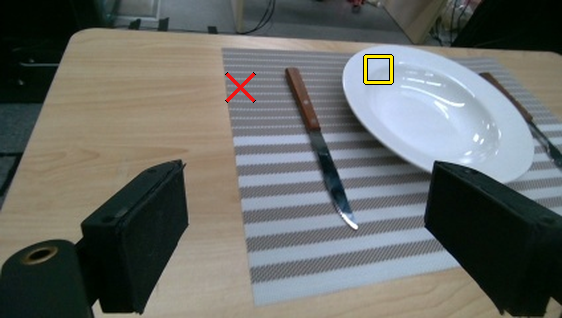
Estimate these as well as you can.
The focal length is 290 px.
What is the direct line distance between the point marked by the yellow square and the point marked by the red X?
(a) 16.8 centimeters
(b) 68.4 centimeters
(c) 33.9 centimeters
(a) 16.8 centimeters
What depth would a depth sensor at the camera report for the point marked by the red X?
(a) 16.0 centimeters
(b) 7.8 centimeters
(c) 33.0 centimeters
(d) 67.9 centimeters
(c) 33.0 centimeters
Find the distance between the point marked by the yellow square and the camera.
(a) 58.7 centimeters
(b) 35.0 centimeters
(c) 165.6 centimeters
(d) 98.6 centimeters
(b) 35.0 centimeters
